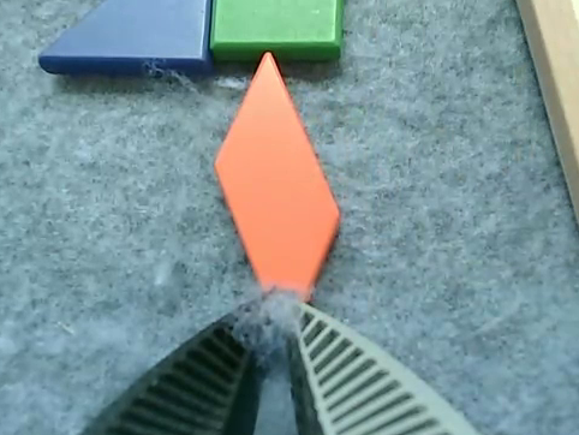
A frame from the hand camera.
Tell me how far into the scene pixel (544,266) sits, measured from the camera.
Answer:
0.133 m
Give me the depth of the dark blue triangle located at (160,23).
Answer:
0.146 m
Of pixel (69,139) and pixel (508,370), which has the smaller depth?
Answer:
pixel (508,370)
Which is the closer of the two, pixel (314,329) or pixel (239,152)?
Answer:
pixel (314,329)
How far is pixel (405,136) from me, looking through this camera?
Answer:
0.142 m
How far back from the lens is pixel (191,115)?
Answer:
0.149 m
distance the dark blue triangle located at (160,23) and pixel (544,266)
Answer:
0.117 m
